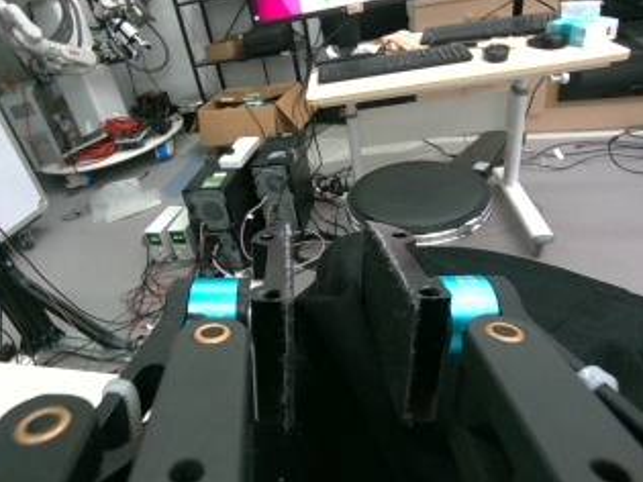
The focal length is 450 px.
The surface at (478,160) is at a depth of 206 centimeters.
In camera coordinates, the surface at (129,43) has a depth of 263 centimeters.
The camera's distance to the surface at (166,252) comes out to 179 centimeters.
